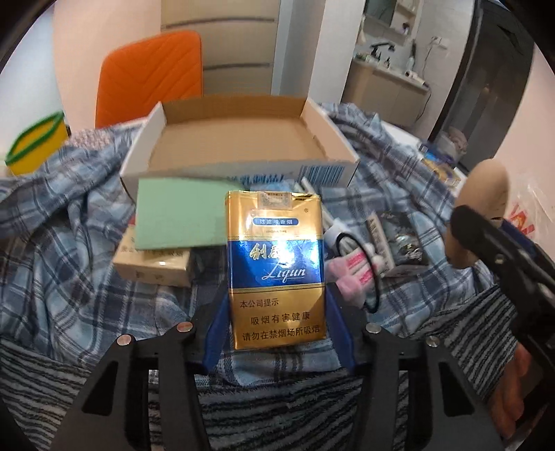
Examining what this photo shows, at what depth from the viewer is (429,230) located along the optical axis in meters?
0.198

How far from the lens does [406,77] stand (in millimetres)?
1065

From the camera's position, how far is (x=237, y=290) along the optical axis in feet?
0.337

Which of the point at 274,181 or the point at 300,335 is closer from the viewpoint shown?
the point at 300,335

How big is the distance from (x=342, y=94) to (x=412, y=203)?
1.181 m

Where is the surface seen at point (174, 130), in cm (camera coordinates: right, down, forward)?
(-15.2, -15.1, 26.7)

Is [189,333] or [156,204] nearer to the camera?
[189,333]

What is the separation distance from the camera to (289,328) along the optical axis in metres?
0.105

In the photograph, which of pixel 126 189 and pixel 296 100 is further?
pixel 296 100

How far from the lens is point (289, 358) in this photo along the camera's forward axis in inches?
4.47

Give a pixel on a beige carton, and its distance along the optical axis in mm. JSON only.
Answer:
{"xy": [153, 267], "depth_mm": 117}

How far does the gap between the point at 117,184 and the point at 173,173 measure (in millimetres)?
110

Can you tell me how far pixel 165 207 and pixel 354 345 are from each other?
0.466ft

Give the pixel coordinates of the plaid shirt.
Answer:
[69, 243]

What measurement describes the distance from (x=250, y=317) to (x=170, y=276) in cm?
6.3

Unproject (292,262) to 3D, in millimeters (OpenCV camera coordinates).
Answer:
(8, 16, 111)

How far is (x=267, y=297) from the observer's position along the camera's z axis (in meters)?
0.105

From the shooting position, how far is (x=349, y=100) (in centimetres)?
117.0

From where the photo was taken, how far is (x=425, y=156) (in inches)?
13.31
